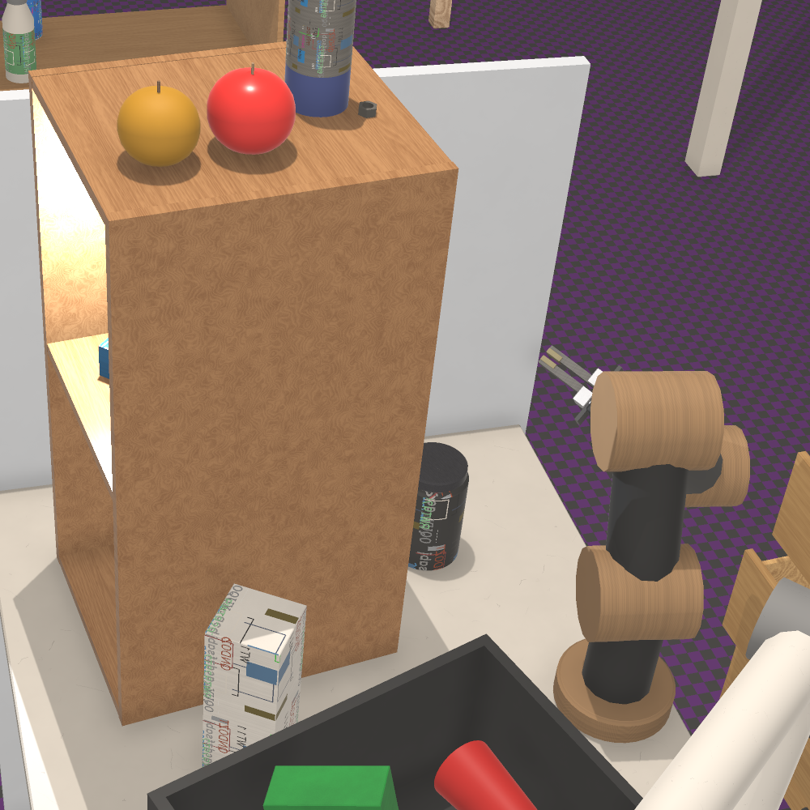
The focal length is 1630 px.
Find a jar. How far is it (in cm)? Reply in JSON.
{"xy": [439, 507], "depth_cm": 186.7}
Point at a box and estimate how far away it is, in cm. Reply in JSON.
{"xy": [251, 671], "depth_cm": 156.9}
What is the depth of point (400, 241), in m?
1.467
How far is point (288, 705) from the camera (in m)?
1.639
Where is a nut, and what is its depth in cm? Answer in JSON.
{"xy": [367, 109], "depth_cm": 149.5}
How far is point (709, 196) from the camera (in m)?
3.940
